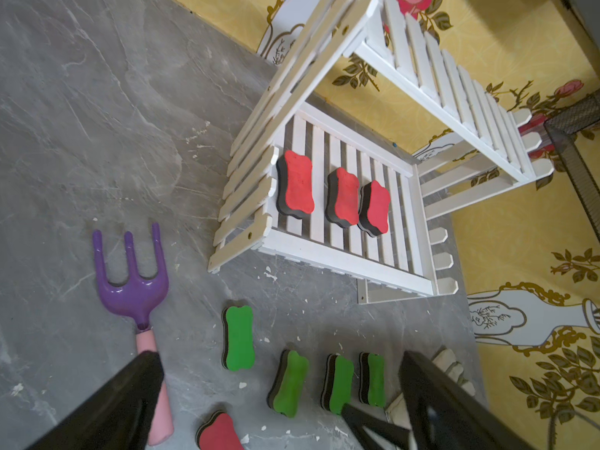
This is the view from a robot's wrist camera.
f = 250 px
The width across the green eraser at (284, 395) works out to 4 centimeters.
